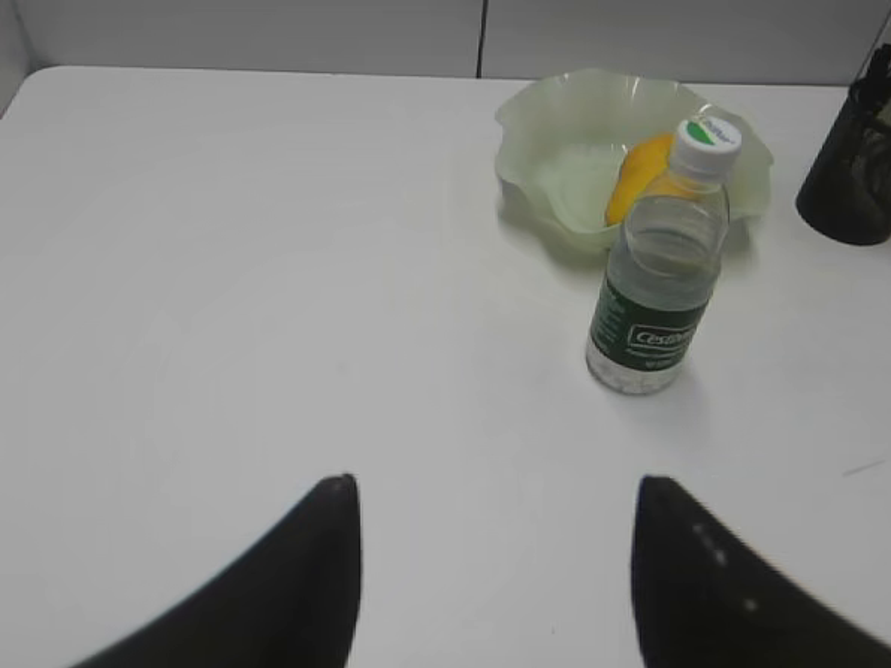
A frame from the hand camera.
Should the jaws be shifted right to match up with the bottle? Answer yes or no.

yes

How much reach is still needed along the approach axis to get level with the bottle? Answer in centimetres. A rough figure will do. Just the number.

27

